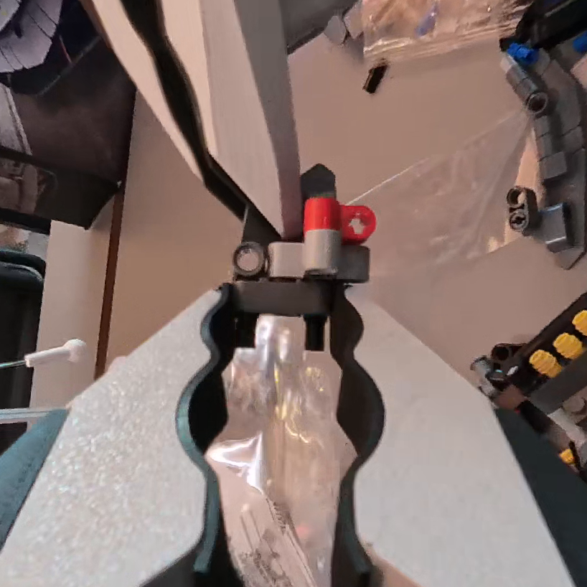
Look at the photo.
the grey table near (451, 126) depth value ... 24.9 cm.
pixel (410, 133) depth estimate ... 26.6 cm.
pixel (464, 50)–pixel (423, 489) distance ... 22.2 cm.
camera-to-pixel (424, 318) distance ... 24.0 cm.
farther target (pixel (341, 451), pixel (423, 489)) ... Pixel (341, 451).
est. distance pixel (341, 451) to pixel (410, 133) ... 14.5 cm.
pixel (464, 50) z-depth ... 25.3 cm.
